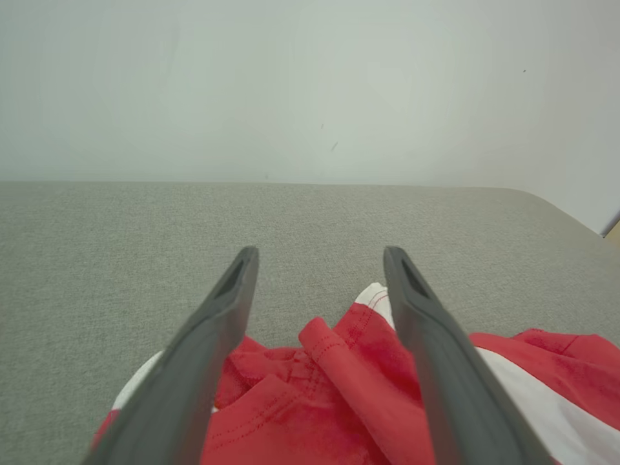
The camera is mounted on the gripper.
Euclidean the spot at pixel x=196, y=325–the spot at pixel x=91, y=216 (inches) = 10.3
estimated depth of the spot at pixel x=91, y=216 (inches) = 10.8
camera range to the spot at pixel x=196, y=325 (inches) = 3.0
